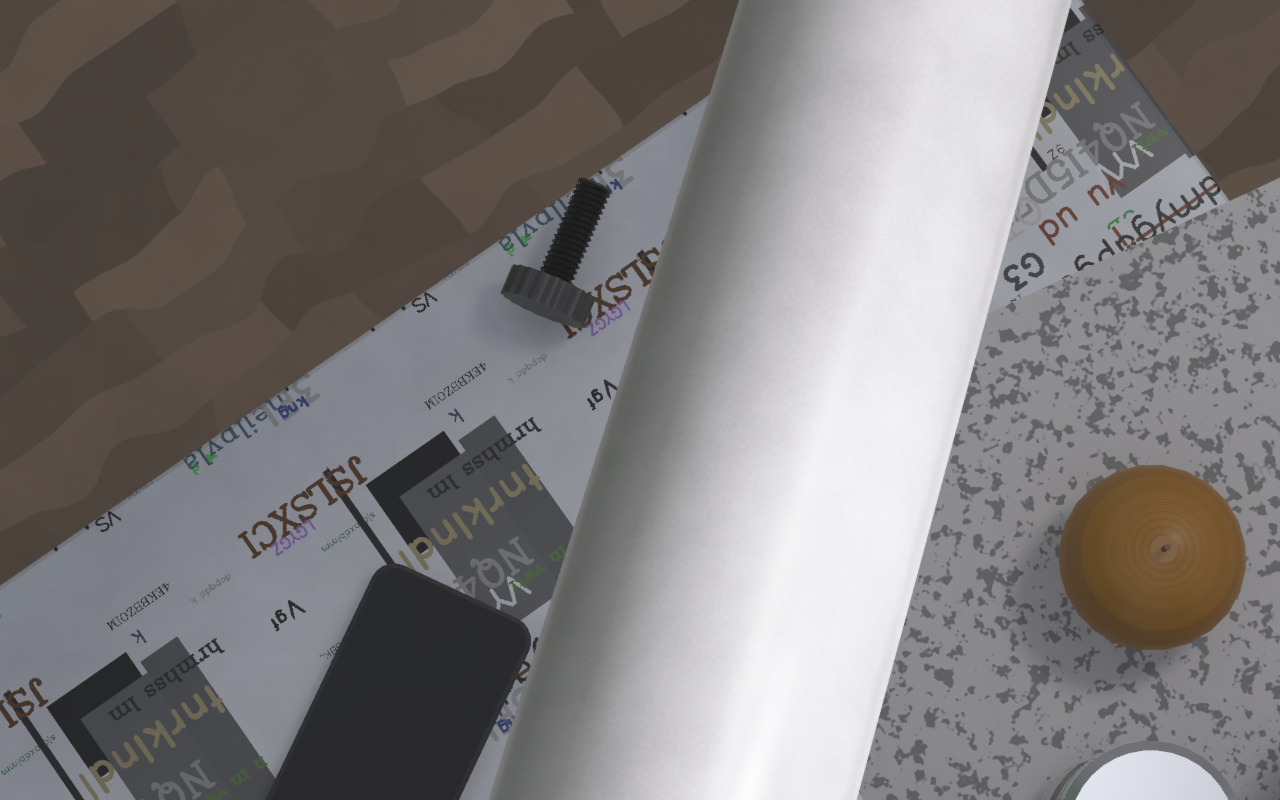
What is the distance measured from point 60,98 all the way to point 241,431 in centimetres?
75.7

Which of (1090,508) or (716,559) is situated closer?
(716,559)

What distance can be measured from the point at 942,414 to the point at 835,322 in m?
0.038

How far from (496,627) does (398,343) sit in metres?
0.130

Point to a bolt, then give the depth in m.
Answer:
(562, 263), 1.617 m

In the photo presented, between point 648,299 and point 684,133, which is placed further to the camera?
point 684,133

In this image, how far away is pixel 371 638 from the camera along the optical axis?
1.611 m

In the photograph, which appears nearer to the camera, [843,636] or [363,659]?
[843,636]

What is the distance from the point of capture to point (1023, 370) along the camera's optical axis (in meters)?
1.635

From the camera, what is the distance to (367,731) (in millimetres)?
1605

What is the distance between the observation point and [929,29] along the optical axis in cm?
94.3

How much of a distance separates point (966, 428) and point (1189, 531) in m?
0.121

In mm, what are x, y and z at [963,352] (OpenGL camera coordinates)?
(79, 12, -933)

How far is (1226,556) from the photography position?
1.562m

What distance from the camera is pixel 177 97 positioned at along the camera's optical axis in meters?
2.338

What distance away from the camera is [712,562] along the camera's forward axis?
87.9cm

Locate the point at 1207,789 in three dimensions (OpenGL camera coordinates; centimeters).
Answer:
(22.3, -15.3, -150.1)

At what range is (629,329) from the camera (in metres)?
1.638
